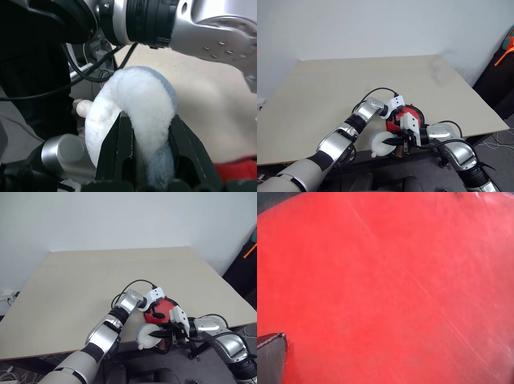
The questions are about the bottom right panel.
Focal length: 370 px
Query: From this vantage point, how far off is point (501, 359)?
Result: About 10.5 cm.
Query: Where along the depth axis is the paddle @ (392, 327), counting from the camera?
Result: About 10.8 cm.
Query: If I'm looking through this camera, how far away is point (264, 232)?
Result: About 11.7 cm.
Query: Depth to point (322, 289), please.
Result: About 11.2 cm.
